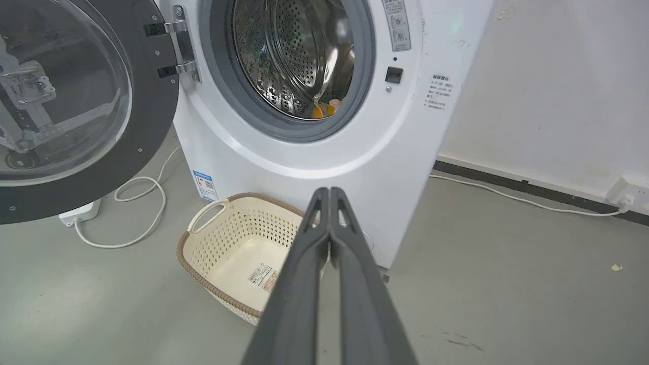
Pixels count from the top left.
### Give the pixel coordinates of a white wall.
(557, 76)

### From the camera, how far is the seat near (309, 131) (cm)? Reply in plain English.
I don't see any seat in this image.

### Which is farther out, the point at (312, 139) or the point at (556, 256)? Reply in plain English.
That's the point at (556, 256).

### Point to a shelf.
The camera can't see the shelf from here.

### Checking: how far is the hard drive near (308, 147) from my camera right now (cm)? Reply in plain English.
I can't spot any hard drive.

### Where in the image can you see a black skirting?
(506, 182)

